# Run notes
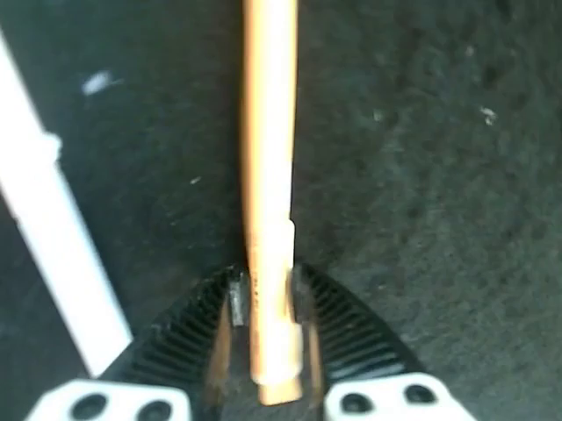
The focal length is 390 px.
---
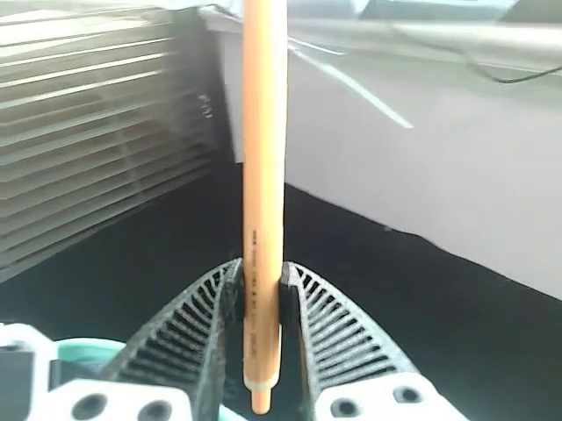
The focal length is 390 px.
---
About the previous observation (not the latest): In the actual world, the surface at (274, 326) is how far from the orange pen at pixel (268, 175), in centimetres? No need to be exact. 5 cm
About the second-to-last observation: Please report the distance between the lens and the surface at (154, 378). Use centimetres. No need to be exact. 8 cm
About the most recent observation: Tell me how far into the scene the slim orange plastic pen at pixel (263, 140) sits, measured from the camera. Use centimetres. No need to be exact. 12 cm
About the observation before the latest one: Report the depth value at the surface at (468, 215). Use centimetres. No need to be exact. 14 cm
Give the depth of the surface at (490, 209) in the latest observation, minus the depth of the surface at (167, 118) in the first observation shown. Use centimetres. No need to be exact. 32 cm
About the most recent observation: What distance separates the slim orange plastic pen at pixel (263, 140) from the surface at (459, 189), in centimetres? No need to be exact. 40 cm
